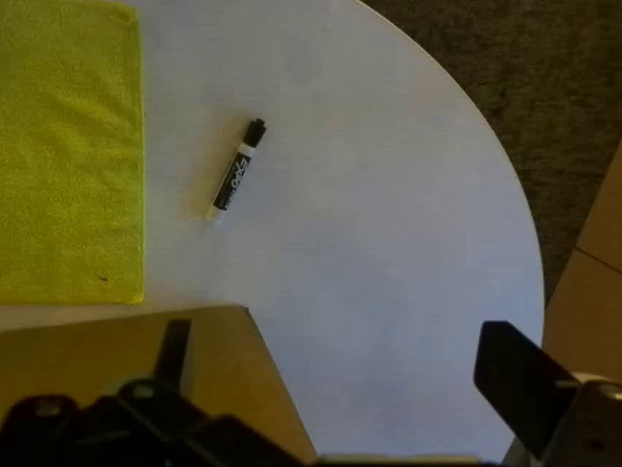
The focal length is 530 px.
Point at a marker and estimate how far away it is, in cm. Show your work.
Position in the image: (235, 172)
Edges: (212, 219), (261, 120)
Size in pixels = √((261 - 212)² + (219 - 120)²) = 110 px
Actual size ≈ 12.2 cm
Depth = focal length × actual size / size in pixels = 530 × 12.2 / 110 = 58.8 cm
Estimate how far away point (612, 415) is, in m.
0.11
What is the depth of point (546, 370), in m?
0.13
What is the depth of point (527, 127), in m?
1.30
